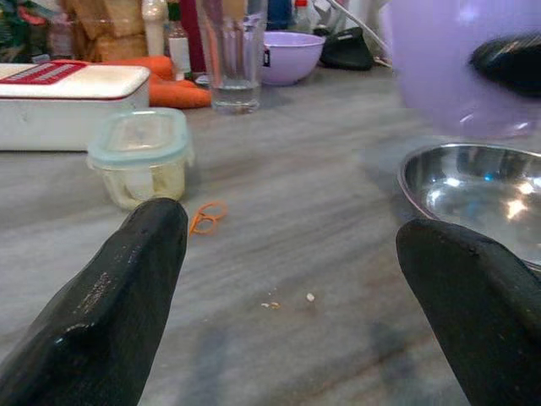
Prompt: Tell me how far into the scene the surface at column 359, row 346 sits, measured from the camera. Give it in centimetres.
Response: About 15.2 centimetres.

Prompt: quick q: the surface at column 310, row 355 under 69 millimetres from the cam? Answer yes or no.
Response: No.

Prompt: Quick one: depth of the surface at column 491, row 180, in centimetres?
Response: About 24.9 centimetres.

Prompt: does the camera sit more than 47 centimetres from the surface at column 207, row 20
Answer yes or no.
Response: No.

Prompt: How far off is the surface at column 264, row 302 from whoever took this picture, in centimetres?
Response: About 17.2 centimetres.

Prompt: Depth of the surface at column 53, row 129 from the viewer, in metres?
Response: About 0.297 metres.

